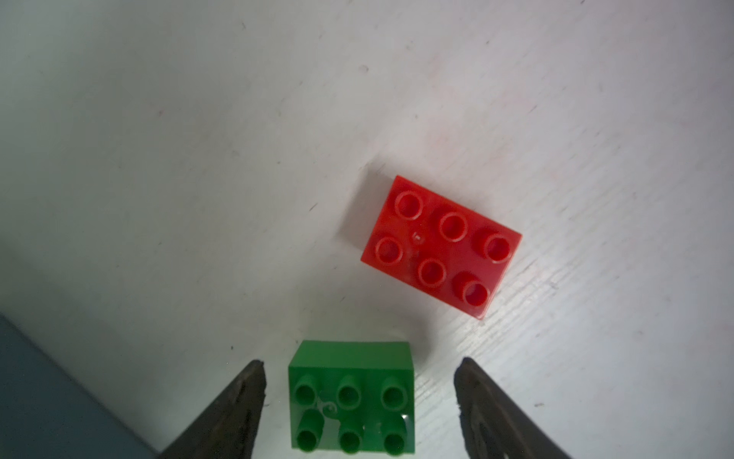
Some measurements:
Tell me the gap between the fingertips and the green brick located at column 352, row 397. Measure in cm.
Roughly 0.9 cm.
